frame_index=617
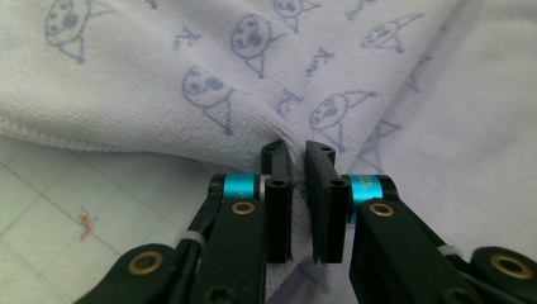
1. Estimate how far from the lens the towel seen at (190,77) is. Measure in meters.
0.10
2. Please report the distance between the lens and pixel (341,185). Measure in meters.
0.08
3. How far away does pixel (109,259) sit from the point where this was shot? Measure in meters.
0.10
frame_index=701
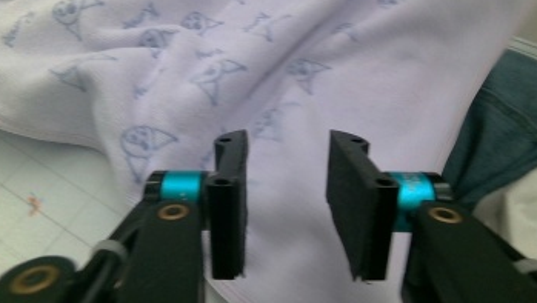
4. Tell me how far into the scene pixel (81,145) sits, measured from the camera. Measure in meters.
0.18
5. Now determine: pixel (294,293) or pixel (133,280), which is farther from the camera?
pixel (294,293)
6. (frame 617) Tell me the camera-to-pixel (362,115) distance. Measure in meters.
0.11
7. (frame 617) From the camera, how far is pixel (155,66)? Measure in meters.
0.10
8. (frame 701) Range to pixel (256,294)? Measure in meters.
0.14
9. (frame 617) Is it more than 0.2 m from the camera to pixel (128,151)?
no
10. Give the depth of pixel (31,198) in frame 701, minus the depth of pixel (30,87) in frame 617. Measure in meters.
0.07
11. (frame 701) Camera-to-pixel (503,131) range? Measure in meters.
0.32
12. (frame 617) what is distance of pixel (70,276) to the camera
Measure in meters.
0.10
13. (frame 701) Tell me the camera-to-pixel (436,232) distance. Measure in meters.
0.07
